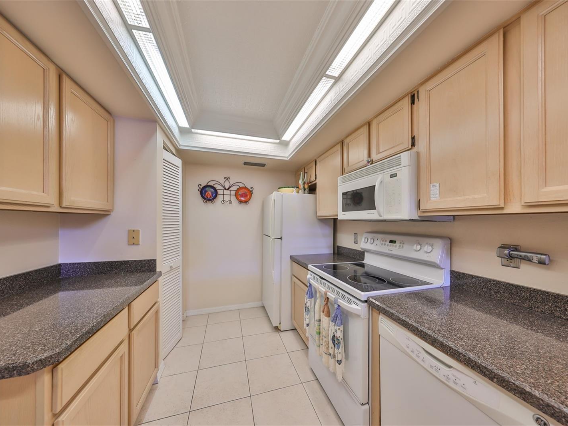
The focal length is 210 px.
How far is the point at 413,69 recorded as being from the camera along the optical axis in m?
1.15

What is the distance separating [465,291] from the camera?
122cm

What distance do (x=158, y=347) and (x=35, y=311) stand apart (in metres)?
0.94

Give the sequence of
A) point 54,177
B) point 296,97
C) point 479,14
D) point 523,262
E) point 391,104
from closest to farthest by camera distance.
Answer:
point 479,14 < point 523,262 < point 54,177 < point 391,104 < point 296,97

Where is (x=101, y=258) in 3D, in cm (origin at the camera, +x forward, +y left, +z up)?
(167, 136, -34)

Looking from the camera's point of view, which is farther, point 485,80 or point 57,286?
point 57,286

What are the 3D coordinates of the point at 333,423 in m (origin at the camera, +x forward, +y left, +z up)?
(1.38, -0.33, -1.37)

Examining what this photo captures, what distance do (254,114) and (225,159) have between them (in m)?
0.77

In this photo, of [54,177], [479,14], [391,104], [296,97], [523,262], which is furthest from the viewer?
[296,97]

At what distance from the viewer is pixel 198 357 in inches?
80.2

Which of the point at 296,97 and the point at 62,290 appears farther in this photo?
the point at 296,97

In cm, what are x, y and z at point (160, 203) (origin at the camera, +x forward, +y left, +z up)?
(182, 102, 8)

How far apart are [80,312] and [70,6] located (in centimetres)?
127

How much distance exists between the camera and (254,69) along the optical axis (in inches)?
60.6

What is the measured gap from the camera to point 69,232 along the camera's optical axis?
5.33 feet

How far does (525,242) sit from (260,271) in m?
2.80

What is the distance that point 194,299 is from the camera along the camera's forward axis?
296 centimetres

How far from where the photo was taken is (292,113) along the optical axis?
1.98m

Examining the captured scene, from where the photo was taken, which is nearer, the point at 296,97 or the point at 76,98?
the point at 76,98

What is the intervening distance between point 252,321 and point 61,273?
74.6 inches

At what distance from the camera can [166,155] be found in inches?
76.7

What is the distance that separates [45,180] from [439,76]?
216 centimetres

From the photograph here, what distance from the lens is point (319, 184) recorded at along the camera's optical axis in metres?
2.52
